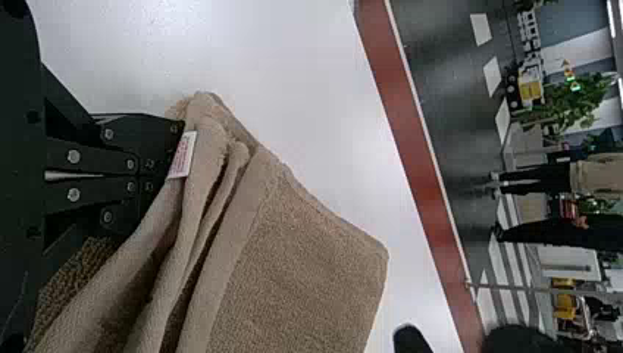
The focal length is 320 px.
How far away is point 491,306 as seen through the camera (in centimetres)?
326.6

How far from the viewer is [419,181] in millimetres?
2413

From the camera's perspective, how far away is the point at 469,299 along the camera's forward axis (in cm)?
285.6

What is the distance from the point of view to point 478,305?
117.73 inches

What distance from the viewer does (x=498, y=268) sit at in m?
3.69

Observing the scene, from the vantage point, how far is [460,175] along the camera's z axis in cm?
316.6

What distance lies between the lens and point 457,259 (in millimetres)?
2774
